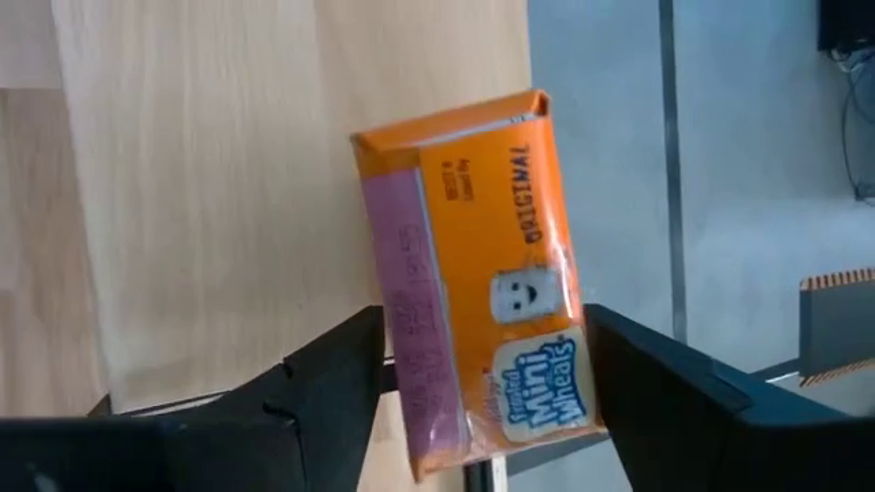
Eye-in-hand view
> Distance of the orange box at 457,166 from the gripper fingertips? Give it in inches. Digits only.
1.7
